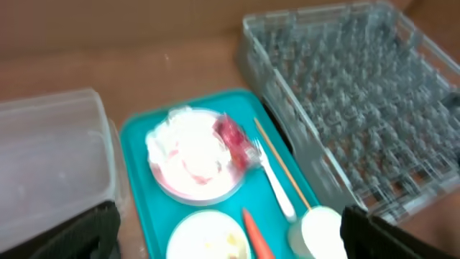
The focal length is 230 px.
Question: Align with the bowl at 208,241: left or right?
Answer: Left!

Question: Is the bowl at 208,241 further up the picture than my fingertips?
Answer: No.

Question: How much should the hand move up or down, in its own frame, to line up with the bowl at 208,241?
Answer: Move 9.8 in down.

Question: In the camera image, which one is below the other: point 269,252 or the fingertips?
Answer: Point 269,252 appears below the fingertips in the camera image.

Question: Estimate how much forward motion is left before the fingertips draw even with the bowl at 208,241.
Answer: Around 7.2 in forward.

